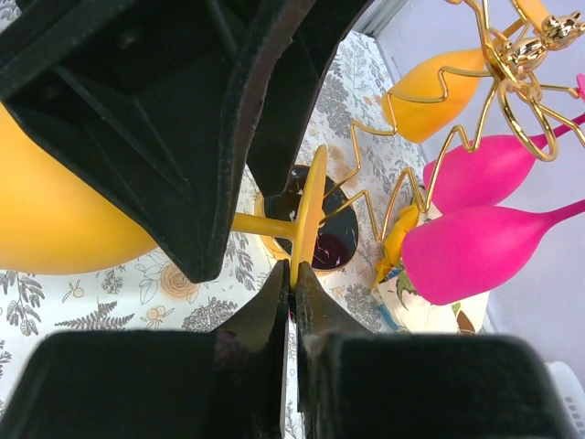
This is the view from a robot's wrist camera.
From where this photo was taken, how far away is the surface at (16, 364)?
273 mm from the camera.
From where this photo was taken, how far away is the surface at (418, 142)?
445 mm from the camera.
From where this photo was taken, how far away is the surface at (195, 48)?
81 mm from the camera.
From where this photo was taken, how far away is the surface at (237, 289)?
395 mm from the camera.
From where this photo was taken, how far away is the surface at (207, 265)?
117 mm from the camera.
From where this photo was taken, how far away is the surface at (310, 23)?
140 mm from the camera.
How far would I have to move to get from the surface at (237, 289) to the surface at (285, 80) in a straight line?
About 281 mm.
